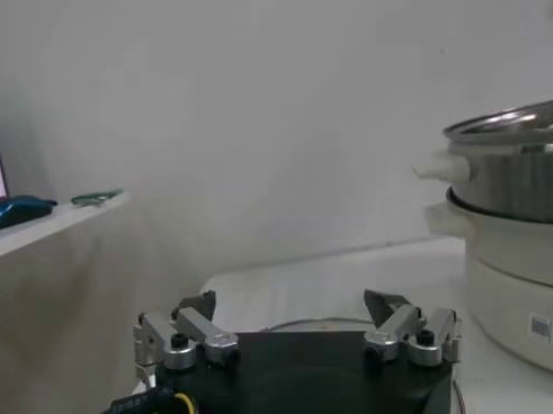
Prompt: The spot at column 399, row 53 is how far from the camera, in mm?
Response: approx. 634mm

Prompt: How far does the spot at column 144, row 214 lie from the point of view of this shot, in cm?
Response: approx. 76.1cm

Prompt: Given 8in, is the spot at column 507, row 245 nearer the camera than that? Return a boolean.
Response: false

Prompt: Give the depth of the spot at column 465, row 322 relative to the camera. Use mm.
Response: approx. 430mm

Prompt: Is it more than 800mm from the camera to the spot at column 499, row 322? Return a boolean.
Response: false

